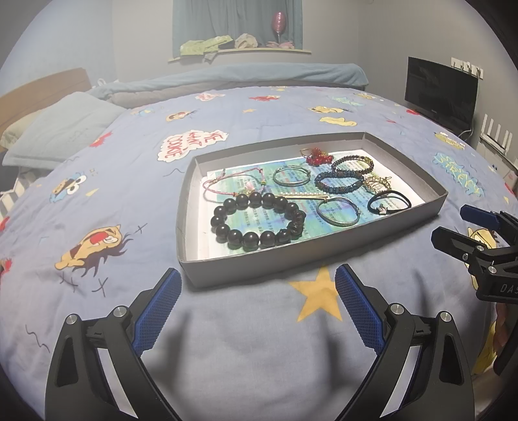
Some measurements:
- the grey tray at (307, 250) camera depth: 0.142 m
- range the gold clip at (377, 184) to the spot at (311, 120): 0.297 m
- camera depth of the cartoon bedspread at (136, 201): 0.248 m
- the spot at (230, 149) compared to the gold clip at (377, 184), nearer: The gold clip at (377, 184)
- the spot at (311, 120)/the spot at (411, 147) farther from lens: The spot at (311, 120)
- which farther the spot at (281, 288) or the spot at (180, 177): The spot at (180, 177)
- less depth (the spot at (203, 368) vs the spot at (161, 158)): The spot at (203, 368)
